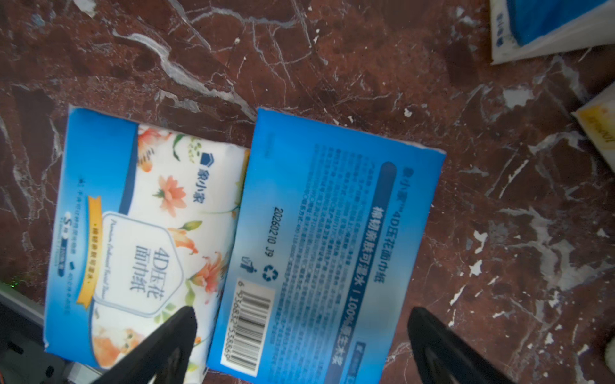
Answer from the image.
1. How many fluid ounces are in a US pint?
There are 16 US fluid ounces in a US pint.
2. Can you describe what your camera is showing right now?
Two packs with Chinese writing lie side by side on a dark reddish-brown surface with pale marbled veins. One shows a white face with orange flowers, and the other shows a blue side covered in printed text. Dark gripper fingers reach in from the bottom, and parts of other objects show along the right edge.
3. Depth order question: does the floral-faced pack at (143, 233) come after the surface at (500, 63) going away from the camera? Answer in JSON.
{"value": false}
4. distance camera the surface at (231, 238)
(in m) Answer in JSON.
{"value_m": 0.109}
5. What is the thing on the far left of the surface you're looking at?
A flower-patterned pack of face tissues
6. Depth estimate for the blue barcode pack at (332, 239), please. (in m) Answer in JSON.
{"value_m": 0.099}
